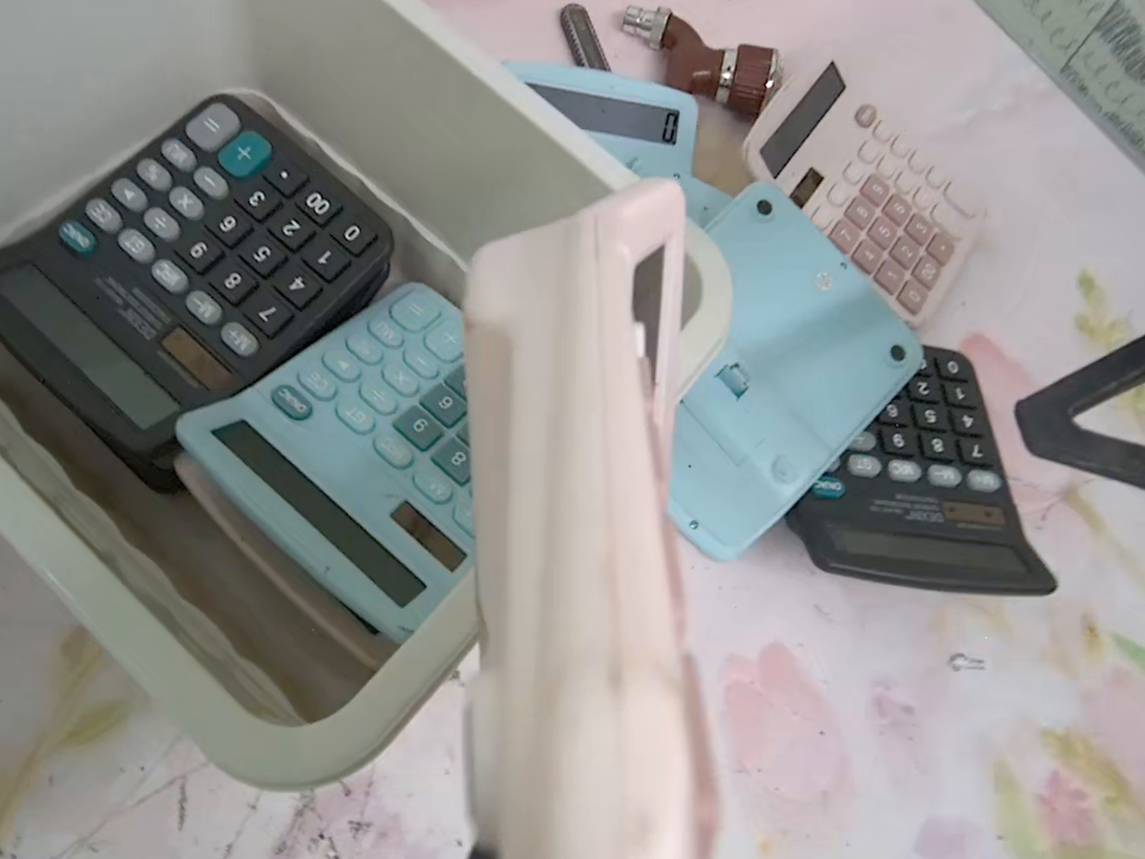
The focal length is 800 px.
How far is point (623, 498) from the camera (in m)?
0.072
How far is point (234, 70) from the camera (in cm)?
39.2
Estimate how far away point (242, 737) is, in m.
0.197
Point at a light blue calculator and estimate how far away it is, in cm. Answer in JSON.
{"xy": [336, 450], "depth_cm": 32.5}
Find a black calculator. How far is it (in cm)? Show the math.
Location: (217, 252)
Opposite edges: (53, 392), (301, 148)
Size in the image = sqrt((301 - 53)**2 + (392 - 148)**2) = 348 px
Real size ~ 14.5 cm
Distance = focal length * real size / size in the image = 800 * 14.5 / 348 = 33.3 cm
